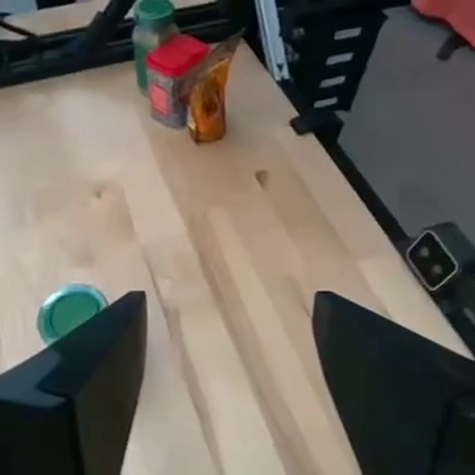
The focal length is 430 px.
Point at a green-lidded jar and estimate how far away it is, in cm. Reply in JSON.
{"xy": [77, 302], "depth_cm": 26.6}
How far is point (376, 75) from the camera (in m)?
1.854
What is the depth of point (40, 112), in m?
0.530
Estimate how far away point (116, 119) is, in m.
0.521
